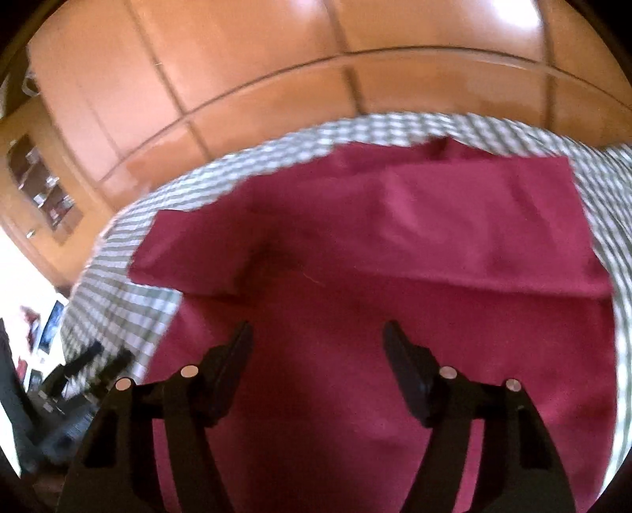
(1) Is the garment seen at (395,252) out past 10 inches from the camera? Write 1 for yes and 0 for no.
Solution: 0
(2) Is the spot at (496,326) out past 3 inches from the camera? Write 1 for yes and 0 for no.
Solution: 1
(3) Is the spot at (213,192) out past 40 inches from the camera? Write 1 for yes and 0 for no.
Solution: 0
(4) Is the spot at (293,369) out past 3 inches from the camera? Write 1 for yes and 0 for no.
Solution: 1
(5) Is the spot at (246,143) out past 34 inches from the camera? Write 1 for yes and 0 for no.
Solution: 0
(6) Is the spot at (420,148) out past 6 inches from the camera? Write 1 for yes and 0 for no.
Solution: 1
